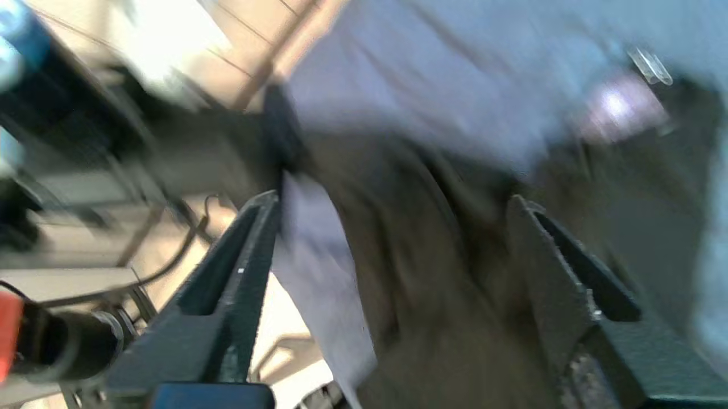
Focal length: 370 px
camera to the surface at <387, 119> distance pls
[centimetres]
35.2 centimetres

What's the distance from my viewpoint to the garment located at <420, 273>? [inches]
11.7 inches

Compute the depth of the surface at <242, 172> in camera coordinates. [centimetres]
19.1 centimetres

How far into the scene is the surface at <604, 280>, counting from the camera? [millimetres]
79 millimetres

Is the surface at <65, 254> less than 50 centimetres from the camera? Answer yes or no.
no

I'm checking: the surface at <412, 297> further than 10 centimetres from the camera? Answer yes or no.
yes

